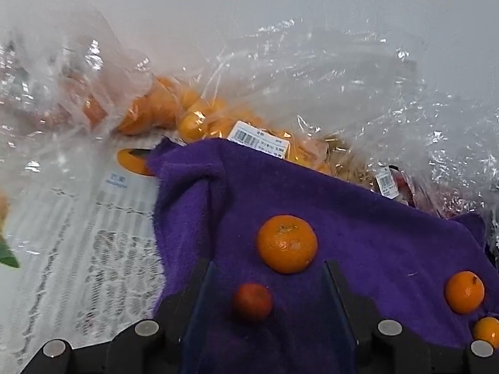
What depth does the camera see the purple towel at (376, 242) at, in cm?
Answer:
Depth: 29.8 cm.
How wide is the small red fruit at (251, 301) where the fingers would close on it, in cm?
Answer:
roughly 2.3 cm
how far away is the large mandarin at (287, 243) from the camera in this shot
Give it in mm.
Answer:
205 mm from the camera.
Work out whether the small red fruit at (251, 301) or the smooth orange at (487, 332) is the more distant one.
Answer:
I'd go with the smooth orange.
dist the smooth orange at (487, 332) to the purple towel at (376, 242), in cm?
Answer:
approx 14.7 cm
